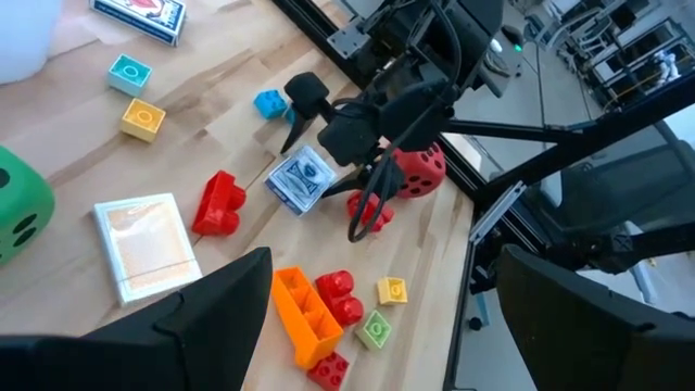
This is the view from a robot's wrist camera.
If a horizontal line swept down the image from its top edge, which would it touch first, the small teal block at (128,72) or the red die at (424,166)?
The small teal block
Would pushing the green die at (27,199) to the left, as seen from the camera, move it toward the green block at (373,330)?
No
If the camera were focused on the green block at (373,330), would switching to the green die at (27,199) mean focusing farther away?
No
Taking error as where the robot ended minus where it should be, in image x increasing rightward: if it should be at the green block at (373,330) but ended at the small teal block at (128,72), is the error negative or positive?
Negative
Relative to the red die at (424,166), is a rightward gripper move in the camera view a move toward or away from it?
Toward
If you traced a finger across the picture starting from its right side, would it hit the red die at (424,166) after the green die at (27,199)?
No
